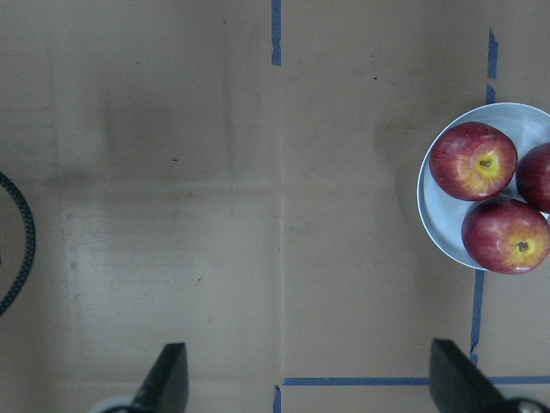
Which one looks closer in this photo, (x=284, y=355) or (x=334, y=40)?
(x=334, y=40)

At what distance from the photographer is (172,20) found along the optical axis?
428mm

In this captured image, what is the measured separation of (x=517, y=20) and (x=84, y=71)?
47.5cm

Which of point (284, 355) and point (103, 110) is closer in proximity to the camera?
point (103, 110)

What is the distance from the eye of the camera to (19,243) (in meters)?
0.46

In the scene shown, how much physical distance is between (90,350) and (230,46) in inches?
15.47

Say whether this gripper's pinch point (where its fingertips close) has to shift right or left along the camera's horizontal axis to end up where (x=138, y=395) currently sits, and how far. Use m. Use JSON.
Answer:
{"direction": "left", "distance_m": 0.051}

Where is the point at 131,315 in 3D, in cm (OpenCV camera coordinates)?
(-17.6, 13.3, 47.2)

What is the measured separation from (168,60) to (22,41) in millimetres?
160

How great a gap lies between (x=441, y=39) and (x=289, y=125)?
0.19 m

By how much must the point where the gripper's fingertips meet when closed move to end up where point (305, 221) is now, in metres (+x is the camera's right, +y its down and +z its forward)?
(0.018, -0.040, 0.298)

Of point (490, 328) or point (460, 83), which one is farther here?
point (490, 328)

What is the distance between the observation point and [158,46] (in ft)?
1.42

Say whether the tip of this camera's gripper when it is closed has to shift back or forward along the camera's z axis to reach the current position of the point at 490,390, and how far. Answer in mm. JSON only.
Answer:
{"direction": "back", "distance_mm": 48}

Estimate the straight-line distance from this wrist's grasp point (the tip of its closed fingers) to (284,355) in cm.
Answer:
34.2

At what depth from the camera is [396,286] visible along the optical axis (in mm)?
467

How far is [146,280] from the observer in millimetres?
466

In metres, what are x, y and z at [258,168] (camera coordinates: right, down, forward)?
(-0.025, -0.040, 0.449)

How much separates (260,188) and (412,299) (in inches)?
8.74

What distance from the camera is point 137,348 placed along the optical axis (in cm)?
47.8

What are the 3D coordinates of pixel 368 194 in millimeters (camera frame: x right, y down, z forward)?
(100, -11, 453)

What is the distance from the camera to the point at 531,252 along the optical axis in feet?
1.28

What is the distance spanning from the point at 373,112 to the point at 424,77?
6.6 centimetres

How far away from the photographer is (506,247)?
39.3 centimetres

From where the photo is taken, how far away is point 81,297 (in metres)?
0.47
